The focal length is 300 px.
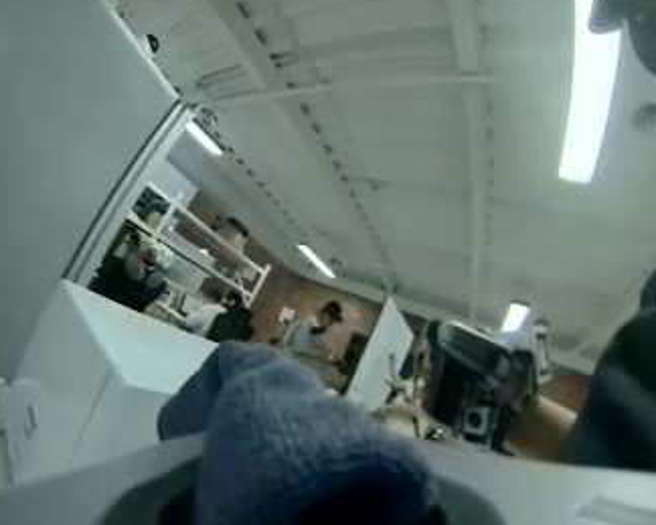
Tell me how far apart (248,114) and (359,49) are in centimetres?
143.5

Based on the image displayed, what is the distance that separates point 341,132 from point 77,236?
95.08 inches

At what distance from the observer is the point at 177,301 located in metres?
3.171

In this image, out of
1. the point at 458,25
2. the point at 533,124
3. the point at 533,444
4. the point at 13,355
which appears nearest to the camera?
the point at 533,444

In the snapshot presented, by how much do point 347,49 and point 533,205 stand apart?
1.840 m

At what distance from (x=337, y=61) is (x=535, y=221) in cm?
204.5

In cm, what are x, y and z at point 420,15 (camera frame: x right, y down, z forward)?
(53.7, -132.0, 140.1)

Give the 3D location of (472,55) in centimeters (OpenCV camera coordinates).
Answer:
(74.9, -102.2, 133.8)

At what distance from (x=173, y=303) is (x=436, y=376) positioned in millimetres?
3397

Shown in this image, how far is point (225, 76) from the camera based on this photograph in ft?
7.807

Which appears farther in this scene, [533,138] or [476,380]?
[533,138]

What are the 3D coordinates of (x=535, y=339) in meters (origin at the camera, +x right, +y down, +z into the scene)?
(0.253, 0.089, 0.338)

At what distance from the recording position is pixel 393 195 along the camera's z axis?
10.283 feet

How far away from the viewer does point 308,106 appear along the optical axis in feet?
7.916

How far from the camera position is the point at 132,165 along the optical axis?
1.916 ft

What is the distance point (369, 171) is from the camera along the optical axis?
2.920m

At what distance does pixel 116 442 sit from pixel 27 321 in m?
0.497

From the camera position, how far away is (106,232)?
0.559m

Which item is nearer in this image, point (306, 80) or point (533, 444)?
point (533, 444)

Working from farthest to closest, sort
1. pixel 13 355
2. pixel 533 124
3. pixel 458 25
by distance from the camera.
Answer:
pixel 533 124, pixel 458 25, pixel 13 355

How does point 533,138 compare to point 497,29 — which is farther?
point 533,138

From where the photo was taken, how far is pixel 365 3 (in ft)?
4.733

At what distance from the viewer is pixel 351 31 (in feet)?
5.415
